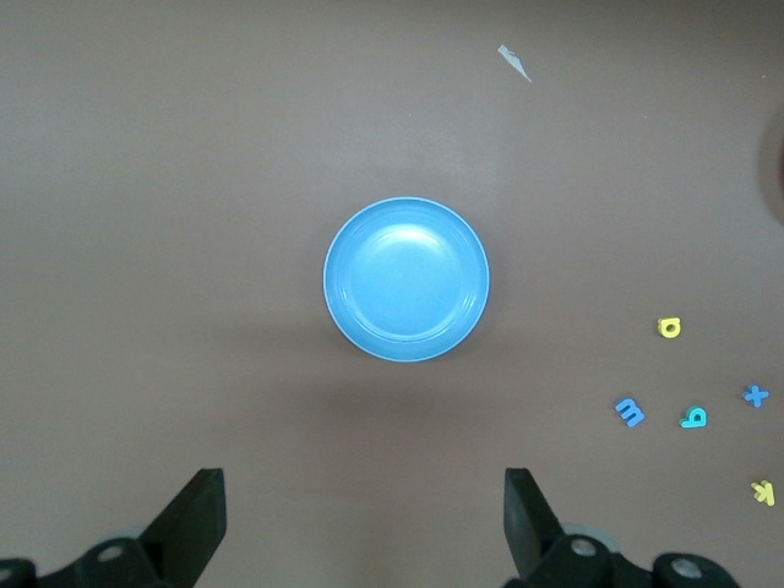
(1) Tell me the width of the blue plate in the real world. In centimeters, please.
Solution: 19.9 centimetres.
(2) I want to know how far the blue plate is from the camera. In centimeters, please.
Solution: 57.9 centimetres.
